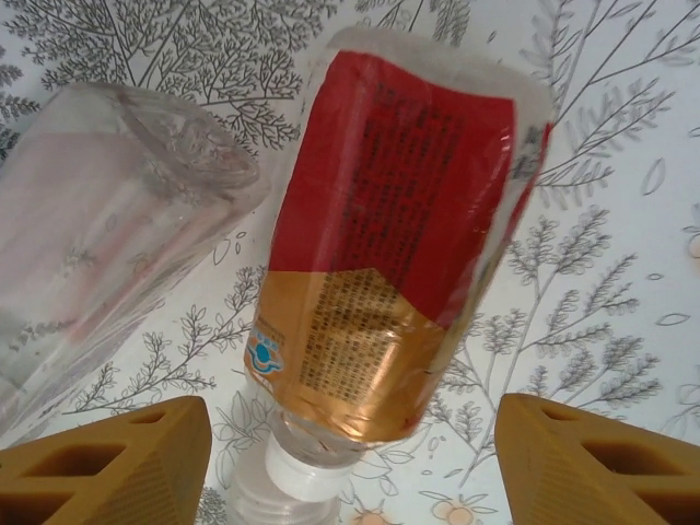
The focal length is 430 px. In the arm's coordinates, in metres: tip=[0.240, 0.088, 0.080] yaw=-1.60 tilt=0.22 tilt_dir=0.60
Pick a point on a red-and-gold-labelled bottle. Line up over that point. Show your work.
Red-and-gold-labelled bottle: pixel (383, 241)
Spot straight below the gripper: (360, 388)
Gap right in the picture ~ 0.005 m
Gap up in the picture ~ 0.037 m
Picture right, in the arm's axes = (cos(yaw), sin(yaw)) = (cos(-1.60), sin(-1.60)) = (-0.029, -1.000)
Picture up, in the arm's axes = (-sin(yaw), cos(yaw)) = (1.000, -0.029)
Move = gap right * picture right + gap up * picture up = 0.005 * (-0.029, -1.000) + 0.037 * (1.000, -0.029) = (0.037, -0.006) m
Target = tip + move = (0.240, 0.088) + (0.037, -0.006) = (0.277, 0.082) m
Length of the move = sqrt(0.037**2 + (-0.006)**2) = 0.037 m
Already lined up (within 0.02 m)? 0.037 >= 0.02, so no
